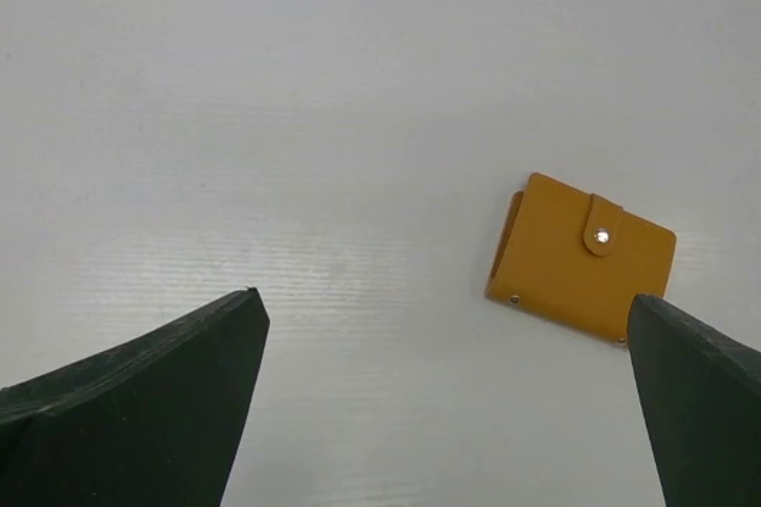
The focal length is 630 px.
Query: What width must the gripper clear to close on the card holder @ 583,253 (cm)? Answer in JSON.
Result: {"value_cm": 10.6}
